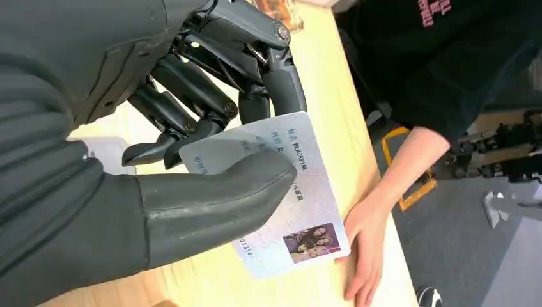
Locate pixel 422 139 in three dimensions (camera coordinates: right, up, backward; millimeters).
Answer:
(239, 26, -442)

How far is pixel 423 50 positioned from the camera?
0.501 meters

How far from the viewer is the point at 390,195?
1.332 ft

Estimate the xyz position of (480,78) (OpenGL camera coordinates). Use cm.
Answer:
(32.0, 11.9, -42.1)

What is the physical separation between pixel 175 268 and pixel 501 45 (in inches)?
20.98

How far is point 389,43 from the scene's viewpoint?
0.537m

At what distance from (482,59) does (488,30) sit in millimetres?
46

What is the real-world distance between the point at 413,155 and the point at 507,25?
0.236m

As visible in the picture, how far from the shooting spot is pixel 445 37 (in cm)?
46.9

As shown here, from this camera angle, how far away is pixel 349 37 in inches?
24.11

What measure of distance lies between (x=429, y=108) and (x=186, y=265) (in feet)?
1.410

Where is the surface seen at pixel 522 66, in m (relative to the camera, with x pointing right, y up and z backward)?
(0.383, 0.138, -0.420)

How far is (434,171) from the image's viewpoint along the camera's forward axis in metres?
2.030

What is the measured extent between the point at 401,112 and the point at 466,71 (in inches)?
4.48

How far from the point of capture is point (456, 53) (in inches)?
17.38

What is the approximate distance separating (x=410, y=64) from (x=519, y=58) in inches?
6.43

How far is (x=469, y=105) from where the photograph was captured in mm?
429

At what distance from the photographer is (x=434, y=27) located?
0.476m
